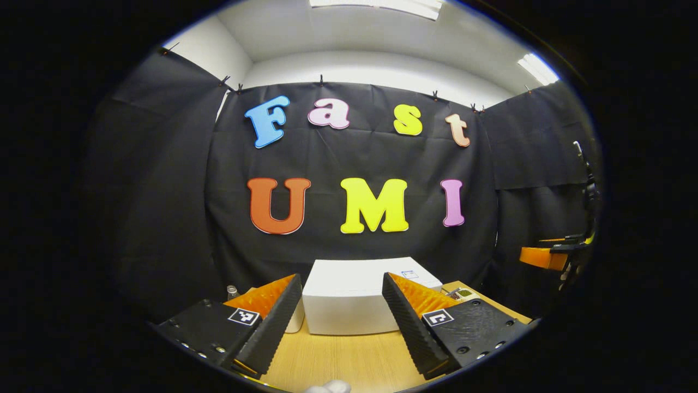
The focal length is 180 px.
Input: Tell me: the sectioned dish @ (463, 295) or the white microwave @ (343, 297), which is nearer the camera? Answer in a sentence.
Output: For the sectioned dish @ (463, 295) versus the white microwave @ (343, 297), closer to the camera is the white microwave.
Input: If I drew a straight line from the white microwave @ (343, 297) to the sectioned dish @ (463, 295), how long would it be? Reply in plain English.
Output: Straight-line distance, the white microwave @ (343, 297) to the sectioned dish @ (463, 295): 59.8 centimetres.
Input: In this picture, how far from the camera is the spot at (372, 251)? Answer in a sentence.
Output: From the viewpoint of this photo, the spot at (372, 251) is 77.9 centimetres away.
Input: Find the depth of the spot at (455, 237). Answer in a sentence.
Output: The spot at (455, 237) has a depth from the camera of 81.7 centimetres.
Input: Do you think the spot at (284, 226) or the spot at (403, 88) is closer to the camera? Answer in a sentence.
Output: Comparing the spot at (284, 226) and the spot at (403, 88), the smaller distance from the camera belongs to the spot at (284, 226).
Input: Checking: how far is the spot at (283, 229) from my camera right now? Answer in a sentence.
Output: As far as I can tell, the spot at (283, 229) is 73.1 centimetres from the camera.
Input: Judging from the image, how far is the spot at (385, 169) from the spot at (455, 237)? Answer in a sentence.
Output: The spot at (455, 237) lies at a distance from the spot at (385, 169) of about 57.9 centimetres.
